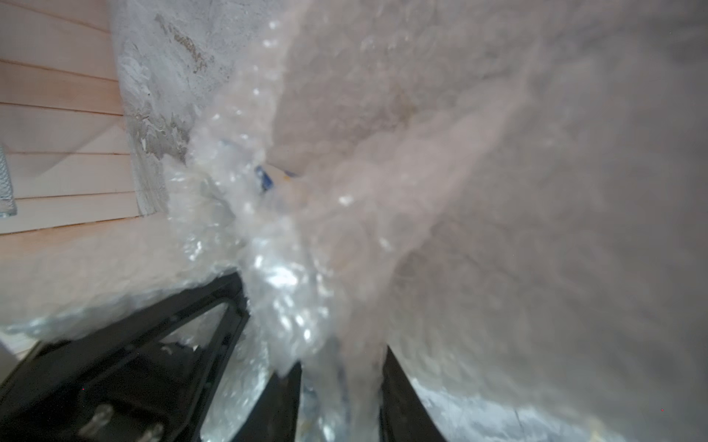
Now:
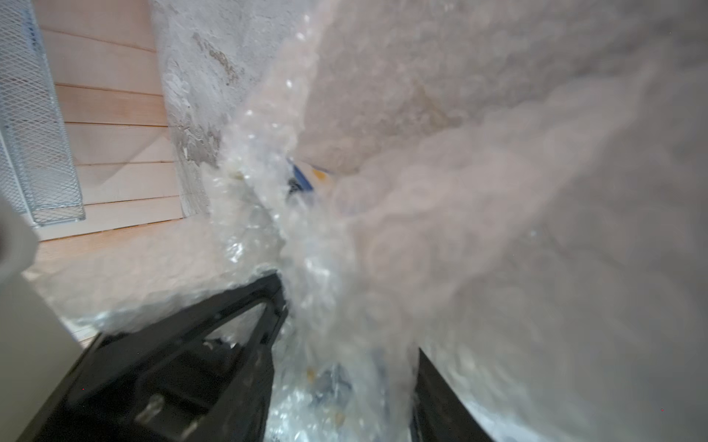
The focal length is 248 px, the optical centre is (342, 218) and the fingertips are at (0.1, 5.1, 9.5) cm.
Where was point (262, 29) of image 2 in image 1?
[235, 16]
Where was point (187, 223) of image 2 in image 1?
[143, 222]
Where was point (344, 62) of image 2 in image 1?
[319, 65]
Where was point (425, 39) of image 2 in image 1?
[401, 47]
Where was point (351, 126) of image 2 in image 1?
[326, 126]
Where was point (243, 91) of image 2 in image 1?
[212, 80]
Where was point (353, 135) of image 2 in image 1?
[329, 135]
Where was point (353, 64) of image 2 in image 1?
[329, 68]
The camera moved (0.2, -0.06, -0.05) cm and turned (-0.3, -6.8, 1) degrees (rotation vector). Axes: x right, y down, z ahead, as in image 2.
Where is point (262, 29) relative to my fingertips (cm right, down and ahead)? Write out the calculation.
In image 1: (235, 16)
Lens distortion: small
Corrected for the turn = (235, 16) rotated by (0.3, 6.8, -1) degrees = (265, 24)
Disparity in y = 24 - 29 = -5 px, too small to triangulate
Estimated depth ≈ 17.5 cm
Right of the camera ≈ -5.6 cm
Down from the camera ≈ -12.5 cm
Offset = (right, down, depth) - fingertips = (-5.6, -12.5, 17.5) - (0.1, 5.1, 9.5) = (-5.7, -17.6, 8.0) cm
Would the fingertips close on that exact spot? no
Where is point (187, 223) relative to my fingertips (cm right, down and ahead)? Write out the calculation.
In image 1: (143, 222)
Lens distortion: small
Corrected for the turn = (143, 222) rotated by (0.3, 6.8, -1) degrees = (187, 223)
Disparity in x = 187 - 187 = 0 px, too small to triangulate
Estimated depth ≈ 12.6 cm
Right of the camera = (x - centre x) * depth / focal length = (187 - 342) * 12.6 / 248 = -7.9 cm
Down from the camera = (y - centre y) * depth / focal length = (223 - 218) * 12.6 / 248 = 0.3 cm
Offset = (right, down, depth) - fingertips = (-7.9, 0.3, 12.6) - (0.1, 5.1, 9.5) = (-8.0, -4.8, 3.1) cm
Would the fingertips close on that exact spot? no
